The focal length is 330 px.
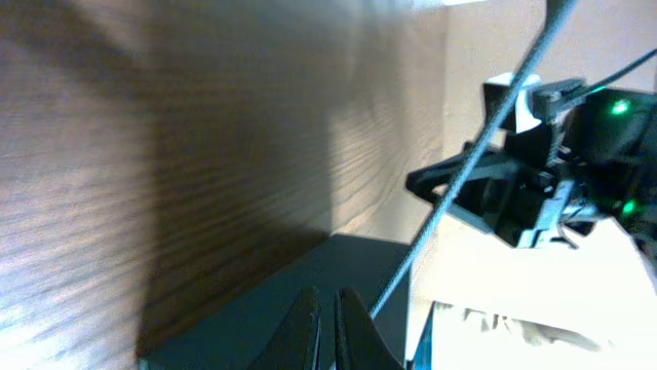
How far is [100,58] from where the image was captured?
5.19 inches

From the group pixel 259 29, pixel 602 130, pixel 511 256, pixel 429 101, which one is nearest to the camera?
pixel 259 29

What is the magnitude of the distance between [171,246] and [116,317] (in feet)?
0.13

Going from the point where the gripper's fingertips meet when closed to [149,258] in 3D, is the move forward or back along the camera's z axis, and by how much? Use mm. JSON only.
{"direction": "forward", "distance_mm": 62}

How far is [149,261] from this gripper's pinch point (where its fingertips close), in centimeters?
10.6

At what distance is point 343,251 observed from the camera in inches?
10.88

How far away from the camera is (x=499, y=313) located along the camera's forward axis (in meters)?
0.96

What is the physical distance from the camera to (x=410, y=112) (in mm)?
561

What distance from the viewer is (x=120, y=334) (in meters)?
0.15

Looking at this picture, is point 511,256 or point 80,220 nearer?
point 80,220

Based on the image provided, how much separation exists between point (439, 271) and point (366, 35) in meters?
0.80

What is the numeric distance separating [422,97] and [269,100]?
47.6 cm

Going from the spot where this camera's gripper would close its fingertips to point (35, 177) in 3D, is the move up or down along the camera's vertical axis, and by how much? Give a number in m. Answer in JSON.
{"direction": "up", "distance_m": 0.037}

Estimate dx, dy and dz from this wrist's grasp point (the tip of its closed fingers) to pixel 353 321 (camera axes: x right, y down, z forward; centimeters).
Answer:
(0.6, -0.5, -2.5)

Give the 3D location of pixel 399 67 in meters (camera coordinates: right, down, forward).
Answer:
(0.103, -0.176, 0.494)

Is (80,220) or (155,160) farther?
(155,160)

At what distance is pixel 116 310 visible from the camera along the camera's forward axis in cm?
14.5

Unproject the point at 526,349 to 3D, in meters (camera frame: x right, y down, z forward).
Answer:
(0.584, 0.490, 0.986)

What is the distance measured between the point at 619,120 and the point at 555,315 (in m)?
0.84

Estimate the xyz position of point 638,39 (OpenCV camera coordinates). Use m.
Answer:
(0.616, -0.293, 0.662)

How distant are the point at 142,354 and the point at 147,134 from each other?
0.10m

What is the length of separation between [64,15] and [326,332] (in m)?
0.17

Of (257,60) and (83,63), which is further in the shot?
(257,60)

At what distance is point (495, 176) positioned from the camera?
260 millimetres

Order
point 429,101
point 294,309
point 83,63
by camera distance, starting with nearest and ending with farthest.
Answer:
point 294,309
point 83,63
point 429,101

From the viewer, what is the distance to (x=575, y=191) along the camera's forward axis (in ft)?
0.92

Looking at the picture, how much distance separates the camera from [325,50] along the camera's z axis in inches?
11.65
